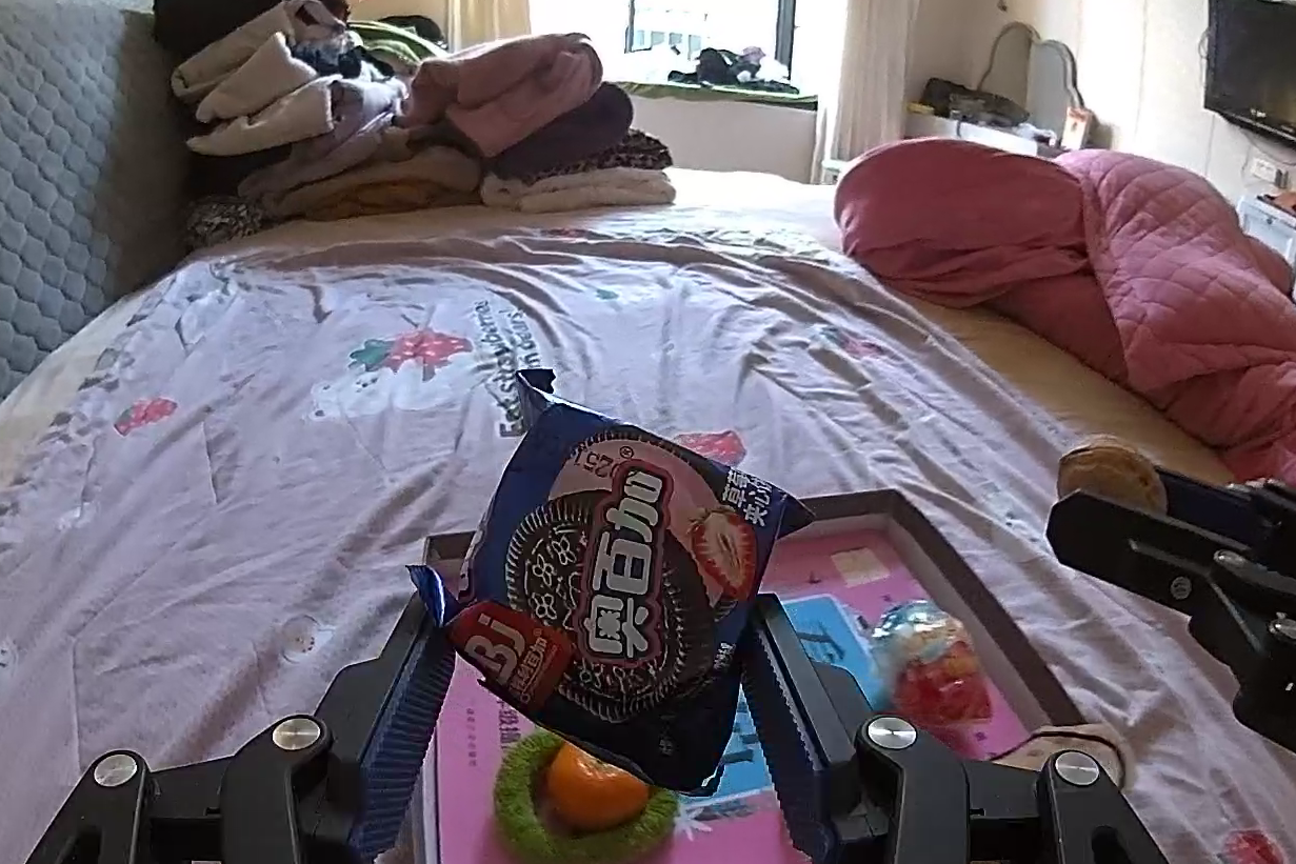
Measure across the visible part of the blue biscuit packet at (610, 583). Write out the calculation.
Physical size ≈ 5.0 cm
Edge pixels: (481, 519), (743, 650)
Size in pixels = sqrt((743 - 481)^2 + (650 - 519)^2) = 293 px
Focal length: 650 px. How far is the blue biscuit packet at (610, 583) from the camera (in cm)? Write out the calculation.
Distance from the camera = focal length * physical size / size in pixels = 650 * 5.0 / 293 = 11.1 cm
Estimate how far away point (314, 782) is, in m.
0.07
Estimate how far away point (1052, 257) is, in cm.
70.6
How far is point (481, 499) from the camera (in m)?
0.43
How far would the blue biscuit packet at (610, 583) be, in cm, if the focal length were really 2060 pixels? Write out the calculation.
Distance from the camera = focal length * physical size / size in pixels = 2060 * 5.0 / 293 = 35.2 cm
